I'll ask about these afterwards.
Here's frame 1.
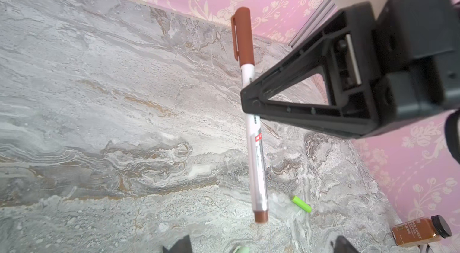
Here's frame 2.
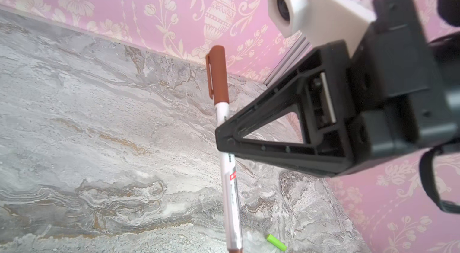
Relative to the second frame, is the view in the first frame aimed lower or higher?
Lower.
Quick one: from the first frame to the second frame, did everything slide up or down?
Down.
